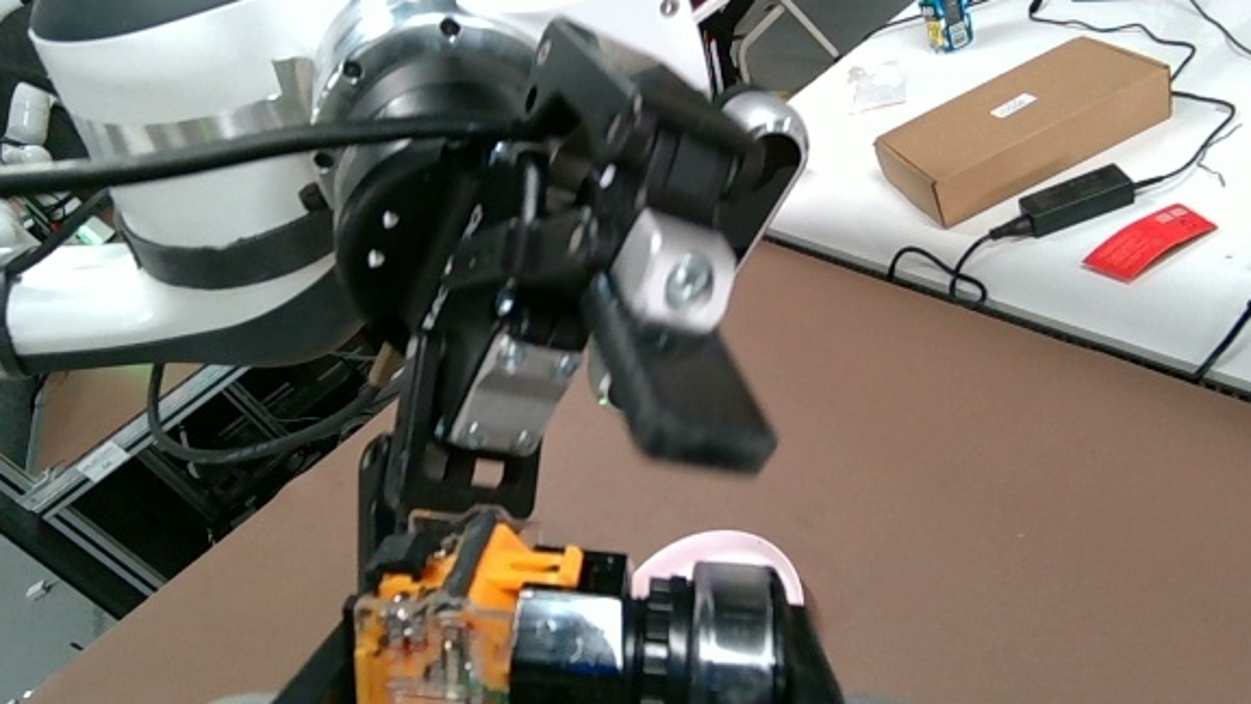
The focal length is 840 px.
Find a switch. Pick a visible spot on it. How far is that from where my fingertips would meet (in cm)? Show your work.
Where the fingertips would meet: pixel (584, 644), depth ≈ 16.4 cm
Switch: pixel (520, 683), depth ≈ 12.3 cm
Forward = object depth - fingertip depth = 12.3 - 16.4 = -4.1 cm
Right of the fingertips ≈ -0.7 cm
Down from the fingertips ≈ -0.9 cm
Straight-line distance = √(forward² + right² + down²) = √((-4.1)² + (-0.7)² + (-0.9)²) = 4.3 cm
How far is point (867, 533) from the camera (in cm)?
73.3
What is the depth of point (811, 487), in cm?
79.6
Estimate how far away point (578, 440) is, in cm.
100.0
